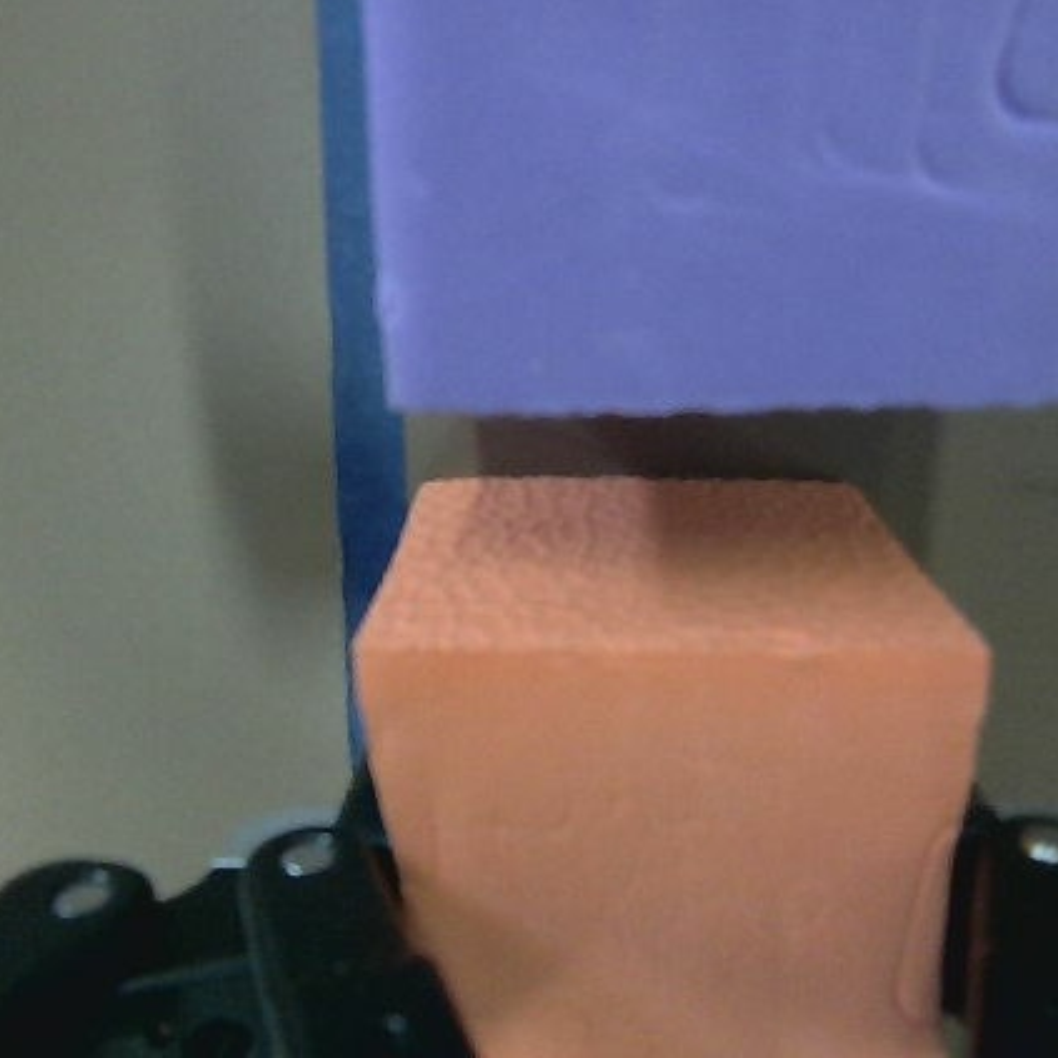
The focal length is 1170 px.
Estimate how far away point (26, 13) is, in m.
0.15
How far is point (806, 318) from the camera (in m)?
0.10
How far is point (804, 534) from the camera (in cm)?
13.3
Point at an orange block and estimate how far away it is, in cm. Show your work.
Location: (674, 714)
Edge pixels: (373, 767), (971, 767)
Apparent span = 971 - 373 = 598 px
True span ≈ 5.5 cm
Depth = focal length × true span / apparent span = 1170 × 5.5 / 598 = 10.8 cm
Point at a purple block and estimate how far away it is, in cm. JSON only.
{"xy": [739, 133], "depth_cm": 9.3}
